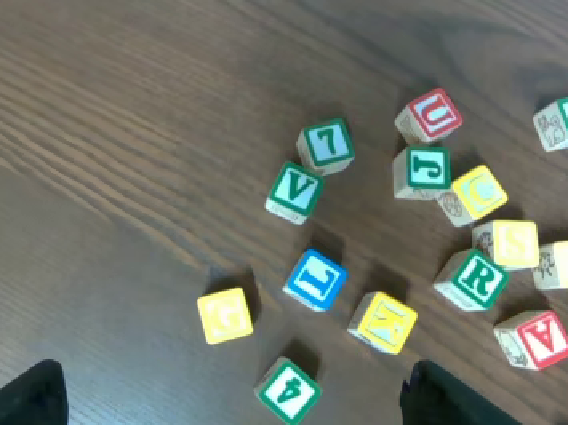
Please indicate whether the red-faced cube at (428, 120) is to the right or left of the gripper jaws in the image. right
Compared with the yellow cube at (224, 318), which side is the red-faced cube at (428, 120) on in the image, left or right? right
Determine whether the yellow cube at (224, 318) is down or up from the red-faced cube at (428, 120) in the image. down
